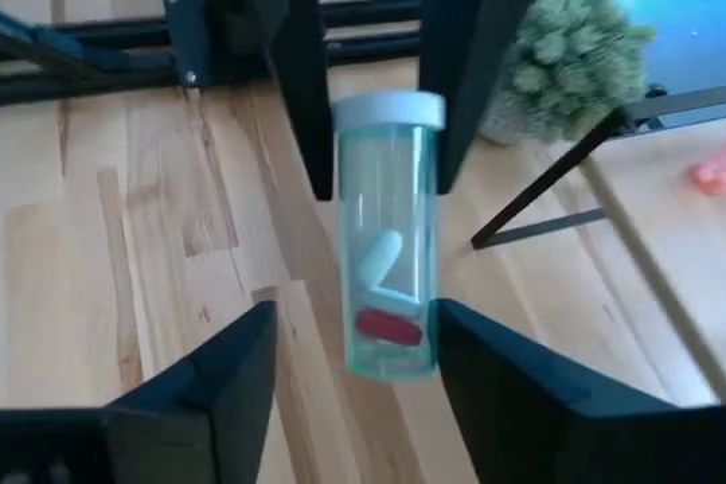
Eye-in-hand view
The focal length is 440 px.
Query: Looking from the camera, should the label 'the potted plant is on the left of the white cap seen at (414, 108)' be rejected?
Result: yes
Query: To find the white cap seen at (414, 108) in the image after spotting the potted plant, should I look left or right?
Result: left
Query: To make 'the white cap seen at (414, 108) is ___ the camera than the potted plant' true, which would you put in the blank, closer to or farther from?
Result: closer to
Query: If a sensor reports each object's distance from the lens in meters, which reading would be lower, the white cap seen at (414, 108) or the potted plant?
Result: the white cap
